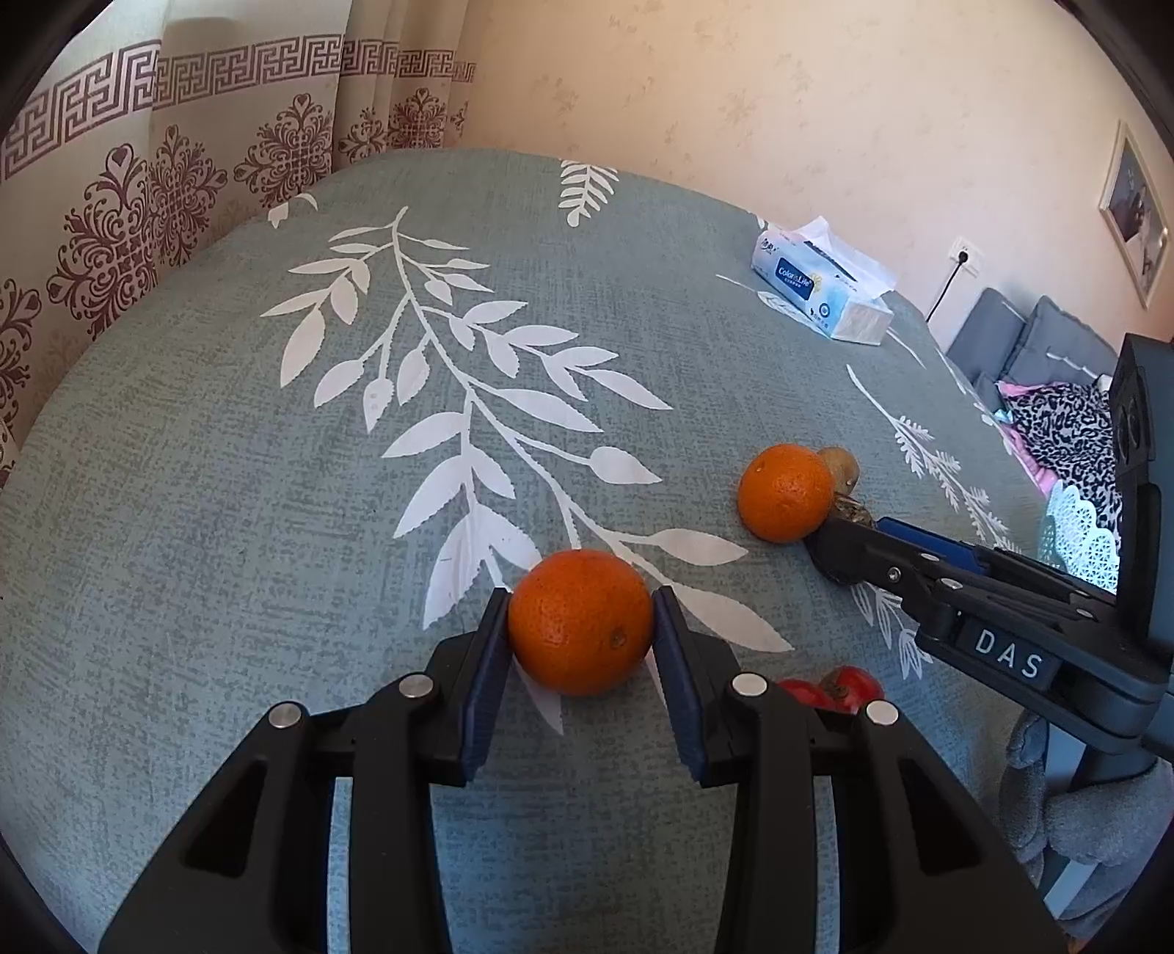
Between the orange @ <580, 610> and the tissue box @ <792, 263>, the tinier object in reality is the orange.
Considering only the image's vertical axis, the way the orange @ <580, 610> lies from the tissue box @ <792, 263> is down.
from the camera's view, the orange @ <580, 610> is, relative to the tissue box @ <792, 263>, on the left.
